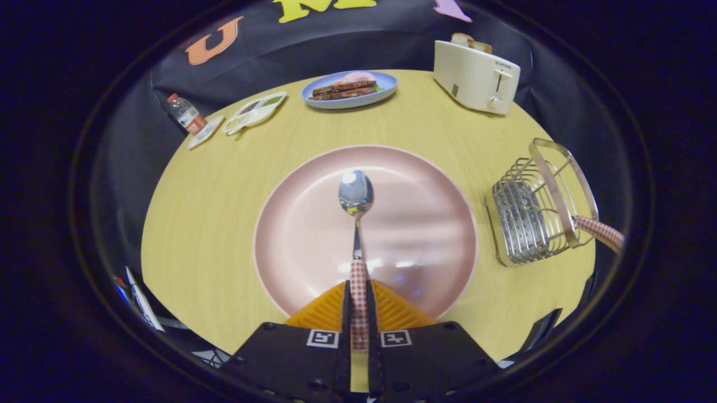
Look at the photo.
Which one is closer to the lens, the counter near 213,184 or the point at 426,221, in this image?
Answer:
the point at 426,221
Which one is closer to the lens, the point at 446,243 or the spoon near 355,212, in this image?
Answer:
the point at 446,243
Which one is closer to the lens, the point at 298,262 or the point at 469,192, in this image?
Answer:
the point at 298,262
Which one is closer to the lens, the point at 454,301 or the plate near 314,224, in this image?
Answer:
the point at 454,301
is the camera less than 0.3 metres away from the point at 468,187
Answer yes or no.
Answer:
yes
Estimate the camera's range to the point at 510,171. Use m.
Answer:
0.116 metres
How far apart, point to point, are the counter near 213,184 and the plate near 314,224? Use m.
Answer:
0.223 metres
